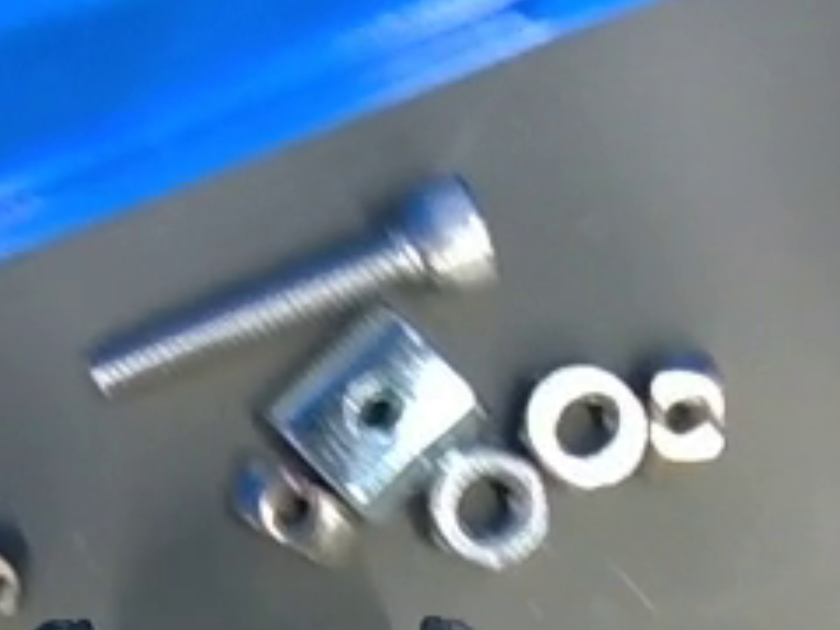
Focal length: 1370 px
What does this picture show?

A blurry close-up of shiny metal hardware lying on a grey surface beside something bright blue.

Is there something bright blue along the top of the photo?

Yes, at the top left

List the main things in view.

A bolt, a square metal piece with a hole, ring-shaped and small nut-like metal pieces, a blue object

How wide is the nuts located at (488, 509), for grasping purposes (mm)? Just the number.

14

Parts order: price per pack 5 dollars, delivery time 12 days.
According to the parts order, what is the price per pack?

5 dollars

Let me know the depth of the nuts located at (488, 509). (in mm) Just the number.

165

